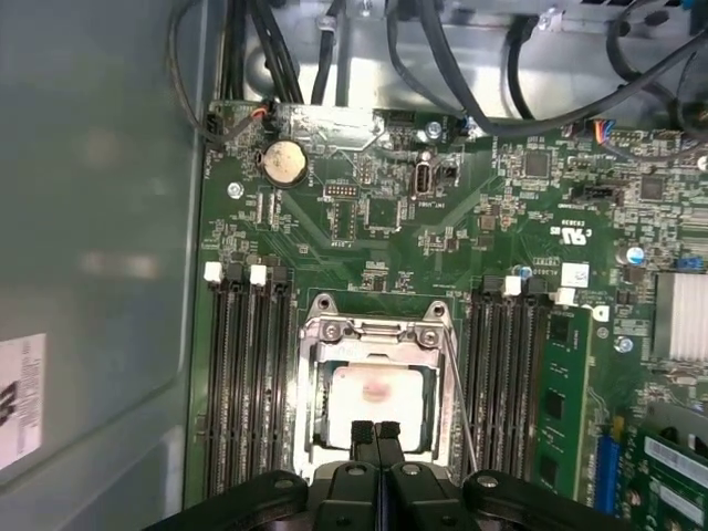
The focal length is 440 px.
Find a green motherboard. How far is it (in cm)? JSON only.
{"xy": [537, 238], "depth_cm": 21.4}
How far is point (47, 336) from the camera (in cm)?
11.2
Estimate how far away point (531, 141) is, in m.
0.21
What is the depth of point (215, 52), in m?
0.22
